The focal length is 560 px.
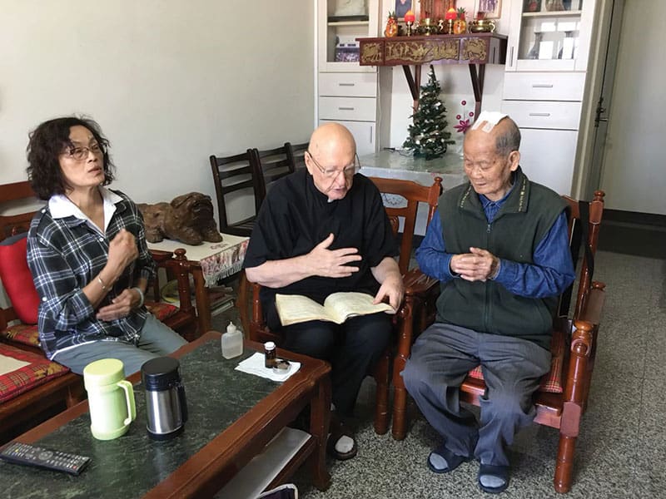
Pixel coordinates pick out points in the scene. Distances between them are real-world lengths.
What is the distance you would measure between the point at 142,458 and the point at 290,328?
72cm

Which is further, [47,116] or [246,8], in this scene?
[246,8]

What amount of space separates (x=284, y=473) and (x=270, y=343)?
347 mm

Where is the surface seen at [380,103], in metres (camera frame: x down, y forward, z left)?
(-1.11, 4.21, -0.36)

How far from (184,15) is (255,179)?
1.06 meters

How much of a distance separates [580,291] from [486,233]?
0.46m

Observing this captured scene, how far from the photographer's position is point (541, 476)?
5.82 feet

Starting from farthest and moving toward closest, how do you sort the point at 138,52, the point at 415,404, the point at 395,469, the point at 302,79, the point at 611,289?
the point at 302,79, the point at 611,289, the point at 138,52, the point at 415,404, the point at 395,469

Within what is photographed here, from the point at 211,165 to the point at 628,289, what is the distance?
2613 millimetres

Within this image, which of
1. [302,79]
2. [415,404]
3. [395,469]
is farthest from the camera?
[302,79]

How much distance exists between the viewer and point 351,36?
13.8 feet

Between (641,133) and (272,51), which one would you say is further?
(641,133)

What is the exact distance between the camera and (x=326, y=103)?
424cm

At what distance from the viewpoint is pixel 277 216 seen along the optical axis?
71.5 inches

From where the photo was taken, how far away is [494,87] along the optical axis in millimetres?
4008

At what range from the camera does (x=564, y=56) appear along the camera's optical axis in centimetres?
352

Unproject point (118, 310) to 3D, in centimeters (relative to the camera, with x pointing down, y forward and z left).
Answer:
(19, 176, 68)

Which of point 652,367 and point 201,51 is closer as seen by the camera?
point 652,367

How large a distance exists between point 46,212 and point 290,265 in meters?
0.76

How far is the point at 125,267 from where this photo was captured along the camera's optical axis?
69.1 inches

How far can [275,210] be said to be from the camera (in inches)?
71.5

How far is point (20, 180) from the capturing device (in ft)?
7.58

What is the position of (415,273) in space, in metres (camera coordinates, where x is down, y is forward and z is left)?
(0.09, 2.04, -0.30)
